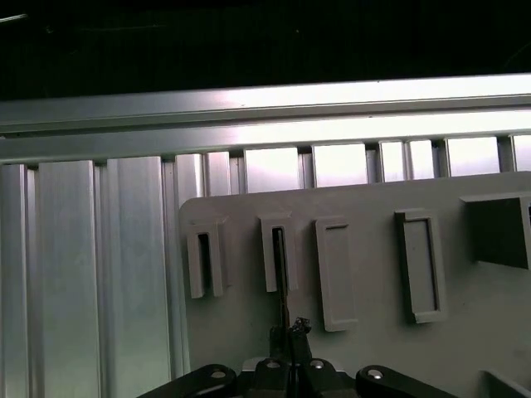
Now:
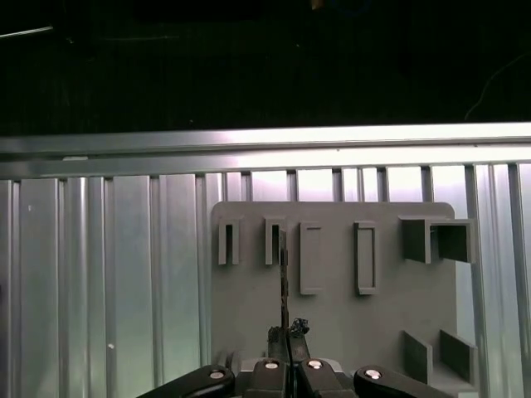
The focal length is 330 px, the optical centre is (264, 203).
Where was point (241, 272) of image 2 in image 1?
[232, 302]
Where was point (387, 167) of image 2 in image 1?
[447, 138]
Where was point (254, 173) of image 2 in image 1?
[248, 153]
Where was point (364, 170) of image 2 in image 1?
[413, 144]
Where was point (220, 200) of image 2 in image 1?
[198, 194]
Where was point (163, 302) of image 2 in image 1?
[115, 350]
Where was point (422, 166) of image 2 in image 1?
[499, 136]
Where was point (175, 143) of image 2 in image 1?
[130, 112]
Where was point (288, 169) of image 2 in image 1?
[299, 146]
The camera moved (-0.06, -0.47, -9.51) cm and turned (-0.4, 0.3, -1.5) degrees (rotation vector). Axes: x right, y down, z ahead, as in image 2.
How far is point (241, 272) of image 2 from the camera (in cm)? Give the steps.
In image 1: (232, 302)
Lens distortion: small
Without the rotation = (232, 302) rotated by (0.4, -0.3, 1.5) degrees = (228, 299)
Shift in y = 299 - 272 = 27 px
Pixels from centre = 299 - 203 = 96 px
Depth = (focal length * move down - pixels from centre * move ahead) / shift = (330 * (-0.47) - 96 * (-9.51)) / 27 = (-155.1 - (-912.96)) / 27 = 757.86 / 27 = 28.1 cm
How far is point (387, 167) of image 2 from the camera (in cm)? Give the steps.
In image 1: (447, 138)
Lens distortion: small
Without the rotation = (447, 138) rotated by (0.4, -0.3, 1.5) degrees = (447, 141)
Shift in x = 447 - 387 = 60 px
Pixels from centre = 447 - 264 = 183 px
Depth = (focal length * move right - pixels from centre * move ahead) / shift = (330 * (-0.06) - 183 * (-9.51)) / 60 = (-19.8 - (-1740.33)) / 60 = 1720.53 / 60 = 28.7 cm
